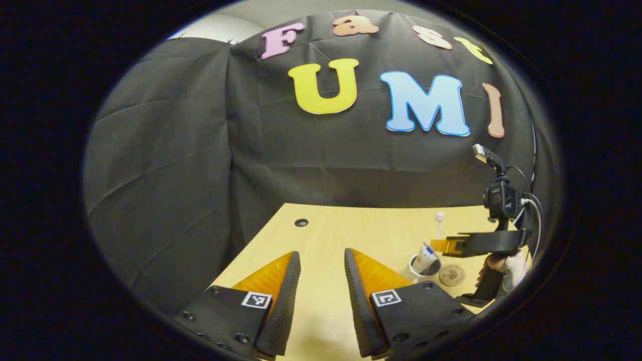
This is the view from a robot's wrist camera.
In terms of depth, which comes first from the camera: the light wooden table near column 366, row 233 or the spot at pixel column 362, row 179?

The light wooden table near column 366, row 233

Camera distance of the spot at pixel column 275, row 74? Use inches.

26.0 in

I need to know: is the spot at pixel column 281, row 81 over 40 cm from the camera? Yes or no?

Yes

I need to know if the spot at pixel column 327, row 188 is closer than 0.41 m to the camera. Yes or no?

No

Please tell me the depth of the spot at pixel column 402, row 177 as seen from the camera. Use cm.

66.3 cm

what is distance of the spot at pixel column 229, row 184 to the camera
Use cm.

91.3 cm

